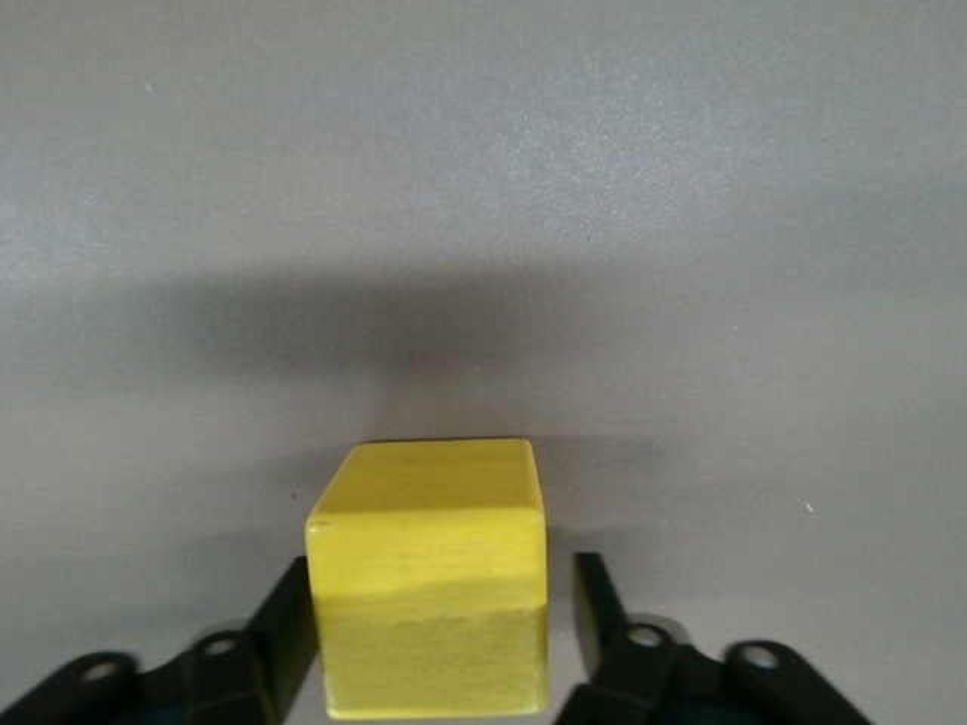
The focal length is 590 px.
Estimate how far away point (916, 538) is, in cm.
16.8
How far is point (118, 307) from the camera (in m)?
0.156
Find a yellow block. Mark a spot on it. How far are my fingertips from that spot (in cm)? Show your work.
Where the fingertips would meet: pixel (448, 577), depth ~ 16.4 cm
Yellow block: pixel (425, 532), depth ~ 11.8 cm
Ahead = object depth - fingertip depth = 11.8 - 16.4 = -4.6 cm
Right of the fingertips ~ -0.2 cm
Down from the fingertips ~ -2.6 cm
Total distance = sqrt(ahead**2 + right**2 + down**2) = sqrt((-4.6)**2 + (-0.2)**2 + (-2.6)**2) = 5.3 cm
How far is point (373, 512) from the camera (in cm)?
12.0
